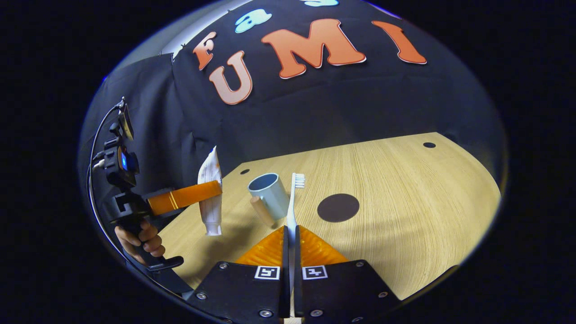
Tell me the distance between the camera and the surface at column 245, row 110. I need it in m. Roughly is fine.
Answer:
0.70 m
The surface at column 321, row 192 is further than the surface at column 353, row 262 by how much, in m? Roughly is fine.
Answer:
0.33 m
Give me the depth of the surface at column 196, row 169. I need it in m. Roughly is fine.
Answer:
0.90 m
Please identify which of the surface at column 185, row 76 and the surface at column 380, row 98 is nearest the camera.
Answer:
The surface at column 380, row 98
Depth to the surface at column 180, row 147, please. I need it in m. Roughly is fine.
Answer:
0.80 m
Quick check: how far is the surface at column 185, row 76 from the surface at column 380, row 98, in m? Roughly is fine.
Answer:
1.23 m
